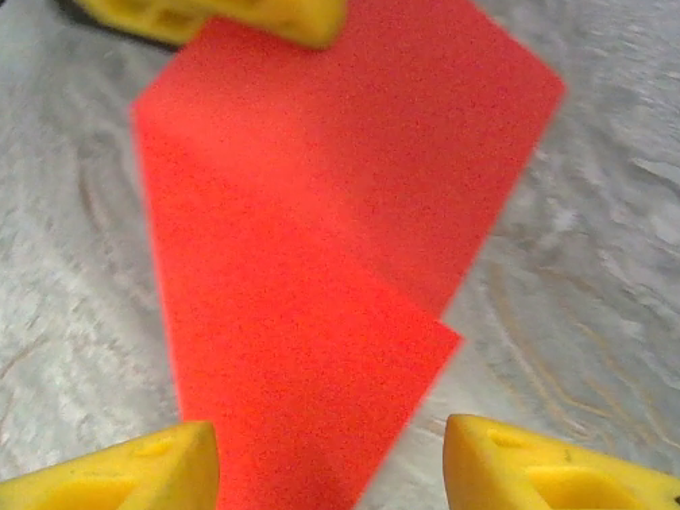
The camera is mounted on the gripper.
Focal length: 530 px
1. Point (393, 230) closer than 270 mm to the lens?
Yes.
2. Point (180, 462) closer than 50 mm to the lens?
No.
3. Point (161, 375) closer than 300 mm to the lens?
Yes.
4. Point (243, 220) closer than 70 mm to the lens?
No.
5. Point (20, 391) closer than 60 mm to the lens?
No.
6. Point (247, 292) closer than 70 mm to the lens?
No.
